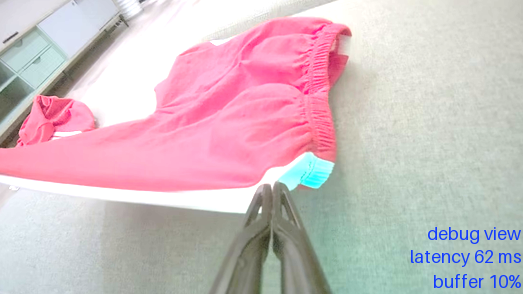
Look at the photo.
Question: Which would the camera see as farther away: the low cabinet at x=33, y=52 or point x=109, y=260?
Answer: the low cabinet at x=33, y=52

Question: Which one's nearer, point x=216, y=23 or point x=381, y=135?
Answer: point x=381, y=135

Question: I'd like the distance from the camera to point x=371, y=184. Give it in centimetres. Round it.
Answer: 18 centimeters

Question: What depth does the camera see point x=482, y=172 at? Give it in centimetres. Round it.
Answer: 15 centimeters

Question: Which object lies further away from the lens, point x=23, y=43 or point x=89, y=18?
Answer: point x=89, y=18

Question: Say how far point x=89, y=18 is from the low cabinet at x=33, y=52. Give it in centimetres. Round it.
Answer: 74 centimeters

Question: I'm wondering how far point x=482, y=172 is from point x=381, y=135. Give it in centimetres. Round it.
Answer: 7 centimeters

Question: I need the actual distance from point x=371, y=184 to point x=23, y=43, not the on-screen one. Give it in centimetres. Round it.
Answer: 270 centimeters

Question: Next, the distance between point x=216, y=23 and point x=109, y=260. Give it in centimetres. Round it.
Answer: 61 centimeters

